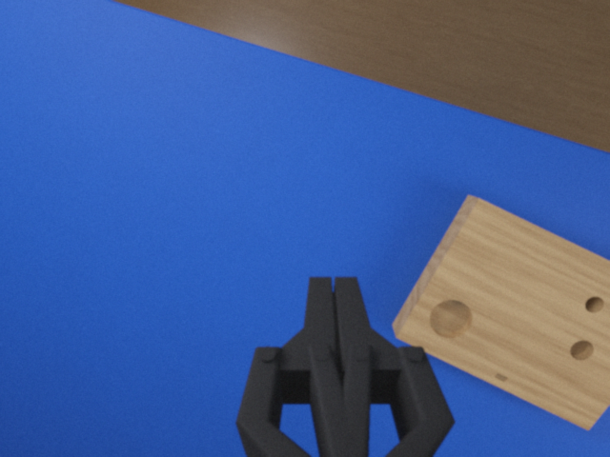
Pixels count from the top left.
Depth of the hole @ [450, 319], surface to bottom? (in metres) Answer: 0.01 metres
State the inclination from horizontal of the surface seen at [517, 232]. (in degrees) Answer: 0°
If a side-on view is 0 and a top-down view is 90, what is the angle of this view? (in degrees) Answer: 77°
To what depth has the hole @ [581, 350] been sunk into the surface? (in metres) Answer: 0.01 metres
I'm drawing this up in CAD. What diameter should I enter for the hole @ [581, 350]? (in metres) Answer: 0.02 metres
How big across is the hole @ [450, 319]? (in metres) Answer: 0.04 metres
